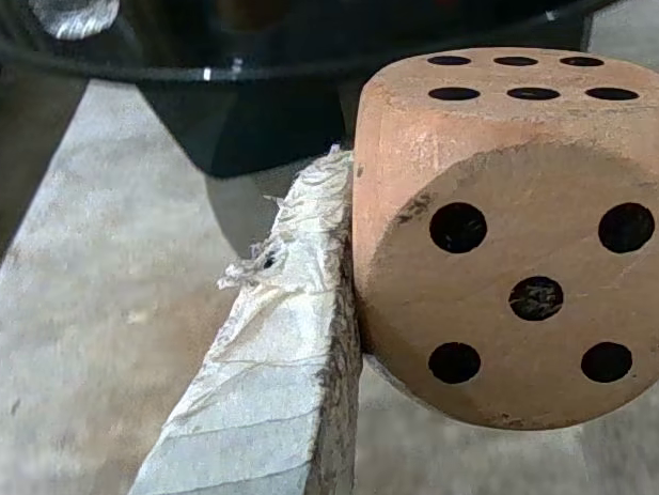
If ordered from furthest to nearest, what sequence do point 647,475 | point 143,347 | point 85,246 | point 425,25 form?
1. point 85,246
2. point 143,347
3. point 647,475
4. point 425,25

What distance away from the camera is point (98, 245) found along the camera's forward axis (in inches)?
45.32

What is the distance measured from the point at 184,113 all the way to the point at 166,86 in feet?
1.576

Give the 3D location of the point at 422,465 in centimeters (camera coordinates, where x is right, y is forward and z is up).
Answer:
(10.6, 77.9, -24.6)

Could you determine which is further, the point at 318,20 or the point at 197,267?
the point at 197,267

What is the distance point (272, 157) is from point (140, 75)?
565mm

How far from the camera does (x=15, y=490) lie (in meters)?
0.893

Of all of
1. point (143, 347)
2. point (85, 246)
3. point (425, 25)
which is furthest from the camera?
point (85, 246)

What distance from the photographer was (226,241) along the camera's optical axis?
3.576 ft

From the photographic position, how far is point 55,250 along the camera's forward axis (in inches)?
45.73

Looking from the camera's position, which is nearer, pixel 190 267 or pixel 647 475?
pixel 647 475

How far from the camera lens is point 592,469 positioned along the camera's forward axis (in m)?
0.722

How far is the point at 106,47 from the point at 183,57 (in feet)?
0.268

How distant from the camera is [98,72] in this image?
0.614m

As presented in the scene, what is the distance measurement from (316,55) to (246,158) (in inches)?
23.49

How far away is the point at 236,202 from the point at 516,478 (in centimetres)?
62.8

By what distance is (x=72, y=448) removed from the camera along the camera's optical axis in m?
0.912

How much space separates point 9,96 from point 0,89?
0.042 m

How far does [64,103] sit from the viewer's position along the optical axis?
1.457 metres

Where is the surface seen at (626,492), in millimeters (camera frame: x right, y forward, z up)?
(315, 697, -263)

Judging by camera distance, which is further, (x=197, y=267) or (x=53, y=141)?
(x=53, y=141)

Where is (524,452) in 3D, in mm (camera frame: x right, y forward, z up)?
(219, 754, -231)

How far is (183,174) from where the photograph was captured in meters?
1.224
